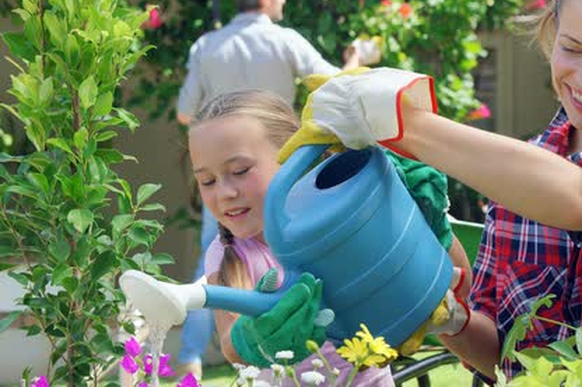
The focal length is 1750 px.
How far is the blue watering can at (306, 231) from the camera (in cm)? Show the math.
Edge pixels: (119, 276), (436, 310)
Real size ≈ 31.1 cm
Apparent size = √((436 - 119)² + (310 - 276)²) = 319 px
Depth = focal length · real size / apparent size = 1750 · 31.1 / 319 = 170.6 cm
